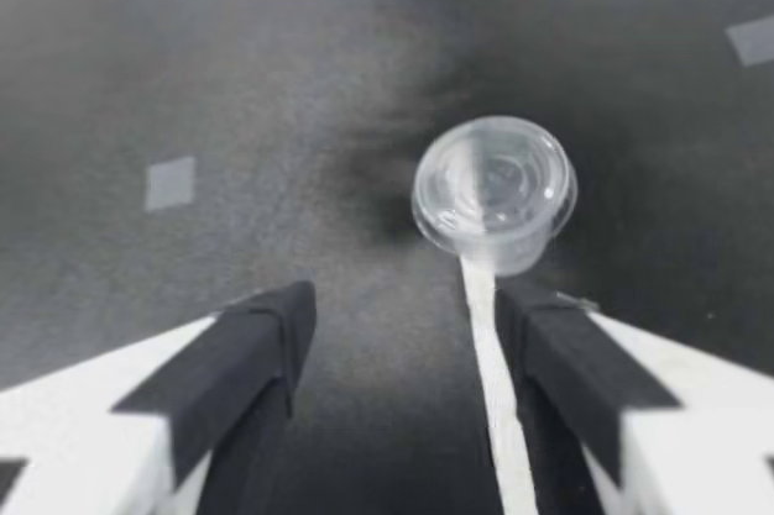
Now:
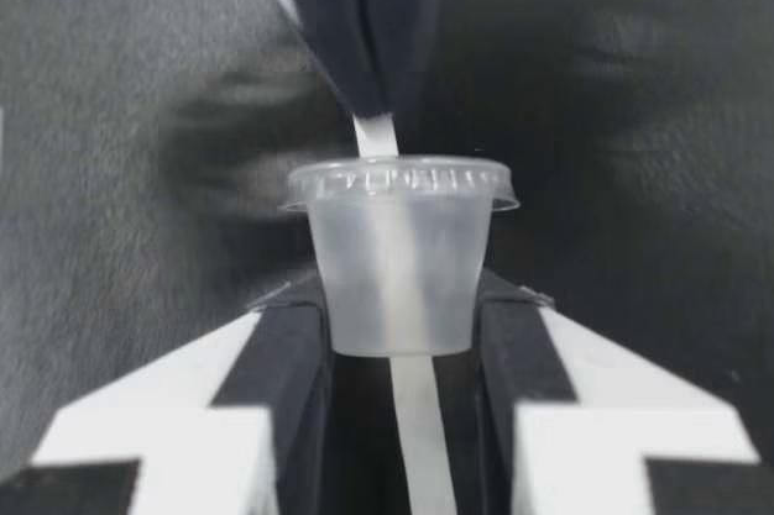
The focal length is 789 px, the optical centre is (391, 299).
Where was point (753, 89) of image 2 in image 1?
[713, 134]
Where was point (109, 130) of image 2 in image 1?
[273, 170]
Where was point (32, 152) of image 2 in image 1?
[219, 185]
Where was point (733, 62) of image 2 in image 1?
[700, 118]
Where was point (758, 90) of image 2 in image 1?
[716, 135]
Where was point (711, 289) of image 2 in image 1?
[687, 257]
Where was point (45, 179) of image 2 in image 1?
[228, 202]
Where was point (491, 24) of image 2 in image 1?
[536, 98]
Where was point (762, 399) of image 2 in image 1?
[722, 324]
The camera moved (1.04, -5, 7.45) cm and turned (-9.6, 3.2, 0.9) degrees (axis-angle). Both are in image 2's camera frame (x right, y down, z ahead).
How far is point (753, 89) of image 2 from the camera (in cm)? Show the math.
Same point in image 1: (713, 134)
Lens distortion: small
With the camera's turn undone = (713, 134) rotated by (9.6, -3.2, -0.9) degrees = (674, -10)
Parallax in y = -10 - 89 = -99 px
Pixels from centre = -10 - 299 = -309 px
Depth = (focal length * move down - pixels from centre * move ahead) / parallax = (789 * (-5) - (-309) * 7.45) / (-99) = (-3945 - (-2302.05)) / (-99) = -1642.95 / (-99) = 16.6 cm
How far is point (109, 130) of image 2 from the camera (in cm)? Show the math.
Same point in image 1: (273, 170)
Lens distortion: small
With the camera's turn undone = (273, 170) rotated by (9.6, -3.2, -0.9) degrees = (218, 29)
Parallax in x = 218 - 109 = 109 px
Pixels from centre = 218 - 391 = -173 px
Depth = (focal length * move right - pixels from centre * move ahead) / parallax = (789 * 1.04 - (-173) * 7.45) / 109 = (820.56 - (-1288.85)) / 109 = 2109.41 / 109 = 19.4 cm
